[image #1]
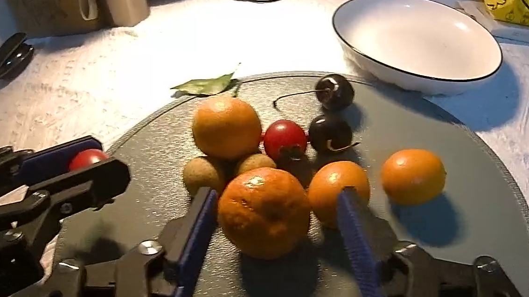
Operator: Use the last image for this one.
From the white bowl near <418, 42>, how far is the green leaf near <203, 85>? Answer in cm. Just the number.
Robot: 22.0
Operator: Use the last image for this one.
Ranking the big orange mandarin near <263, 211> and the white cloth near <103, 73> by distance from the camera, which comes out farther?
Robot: white cloth
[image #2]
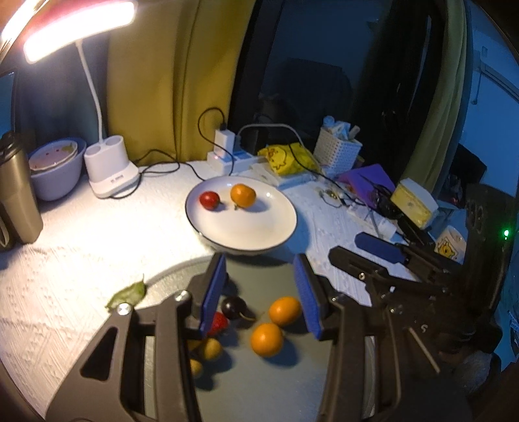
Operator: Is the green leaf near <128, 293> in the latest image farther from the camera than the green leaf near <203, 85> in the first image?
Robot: No.
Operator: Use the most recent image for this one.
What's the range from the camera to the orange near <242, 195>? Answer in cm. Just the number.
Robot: 31.8
